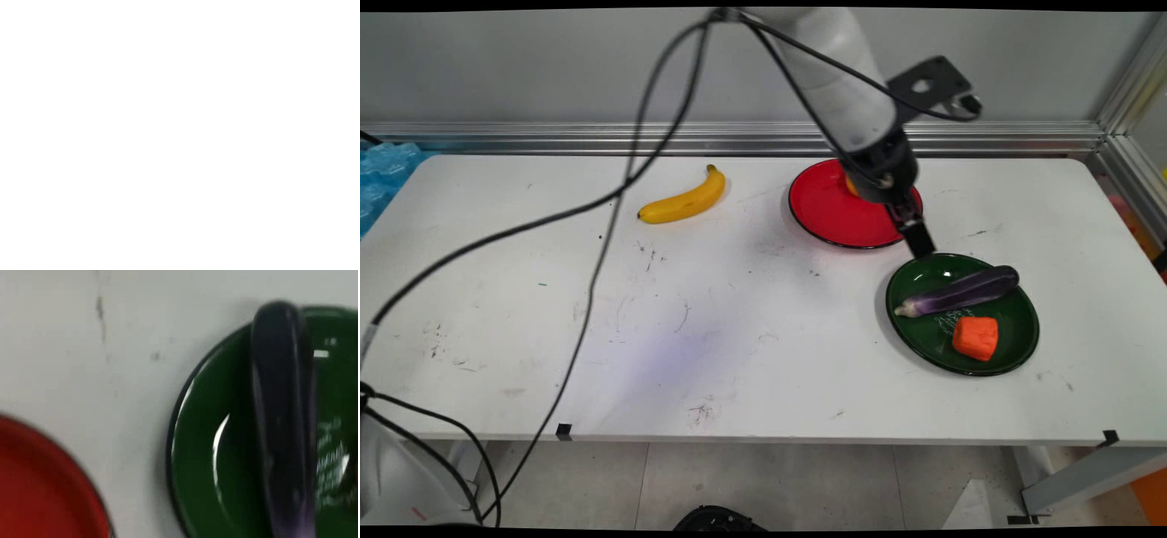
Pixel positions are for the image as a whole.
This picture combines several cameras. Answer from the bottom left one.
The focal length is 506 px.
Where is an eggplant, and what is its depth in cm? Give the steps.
Location: (287, 453)
Opposite edges: (260, 456), (315, 455)
Size in the image = √((315 - 260)² + (456 - 455)²) = 55 px
Real size ≈ 3.5 cm
Distance = focal length · real size / size in the image = 506 · 3.5 / 55 = 32.2 cm
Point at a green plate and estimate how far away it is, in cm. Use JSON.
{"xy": [203, 479], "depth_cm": 35.6}
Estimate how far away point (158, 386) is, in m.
0.39
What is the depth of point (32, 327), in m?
0.40
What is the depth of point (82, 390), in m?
0.38
